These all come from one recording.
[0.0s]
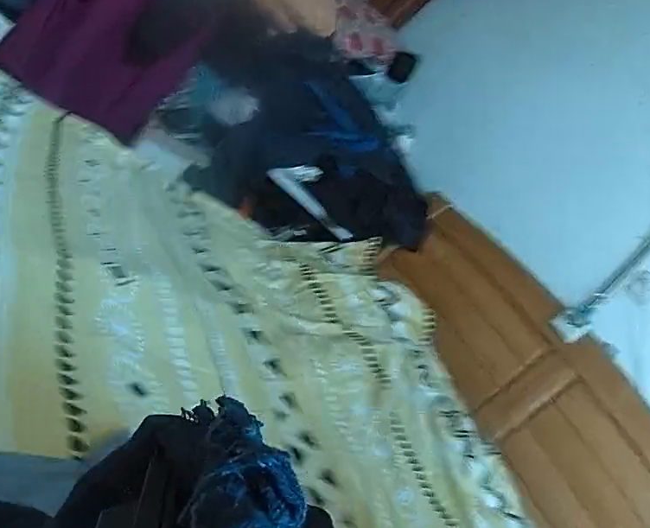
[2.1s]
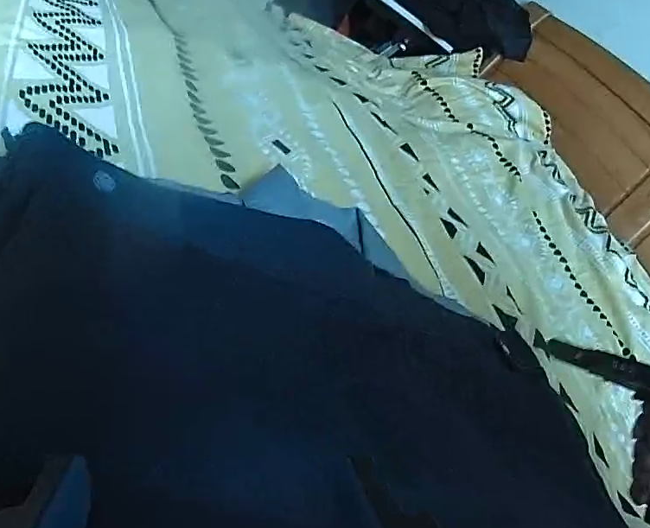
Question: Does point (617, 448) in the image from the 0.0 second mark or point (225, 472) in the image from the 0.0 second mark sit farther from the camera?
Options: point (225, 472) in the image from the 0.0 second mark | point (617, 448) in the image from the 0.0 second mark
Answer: point (617, 448) in the image from the 0.0 second mark

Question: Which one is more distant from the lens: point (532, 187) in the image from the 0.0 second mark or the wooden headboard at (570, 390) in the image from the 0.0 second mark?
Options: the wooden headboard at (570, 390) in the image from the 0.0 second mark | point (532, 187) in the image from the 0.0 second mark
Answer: point (532, 187) in the image from the 0.0 second mark

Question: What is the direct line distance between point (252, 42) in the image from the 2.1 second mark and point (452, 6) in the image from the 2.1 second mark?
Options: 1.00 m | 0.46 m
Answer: 1.00 m

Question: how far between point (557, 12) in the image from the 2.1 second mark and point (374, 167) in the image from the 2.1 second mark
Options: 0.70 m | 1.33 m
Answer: 1.33 m

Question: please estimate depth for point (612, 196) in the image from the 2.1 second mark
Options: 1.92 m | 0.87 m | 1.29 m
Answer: 1.29 m

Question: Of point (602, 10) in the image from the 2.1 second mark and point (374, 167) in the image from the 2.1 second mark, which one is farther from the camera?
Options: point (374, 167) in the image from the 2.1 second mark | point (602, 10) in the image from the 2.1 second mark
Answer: point (602, 10) in the image from the 2.1 second mark

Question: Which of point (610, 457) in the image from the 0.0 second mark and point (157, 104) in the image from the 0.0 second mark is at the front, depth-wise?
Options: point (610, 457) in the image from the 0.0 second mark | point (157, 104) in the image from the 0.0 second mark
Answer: point (610, 457) in the image from the 0.0 second mark

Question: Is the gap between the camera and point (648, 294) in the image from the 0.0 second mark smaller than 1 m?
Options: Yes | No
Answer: No

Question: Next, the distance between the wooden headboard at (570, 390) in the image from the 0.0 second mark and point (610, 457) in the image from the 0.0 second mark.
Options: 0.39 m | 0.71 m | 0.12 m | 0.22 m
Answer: 0.22 m

